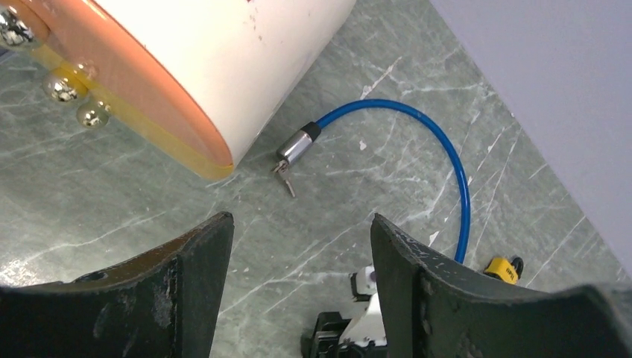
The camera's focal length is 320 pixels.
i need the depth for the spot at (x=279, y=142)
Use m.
0.400 metres

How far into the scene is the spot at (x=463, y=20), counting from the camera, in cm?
51.3 centimetres

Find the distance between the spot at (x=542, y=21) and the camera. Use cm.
44.9 centimetres

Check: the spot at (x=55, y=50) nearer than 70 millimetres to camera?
nope

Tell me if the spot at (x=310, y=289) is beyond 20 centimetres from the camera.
yep

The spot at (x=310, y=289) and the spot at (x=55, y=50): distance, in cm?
33.6 centimetres

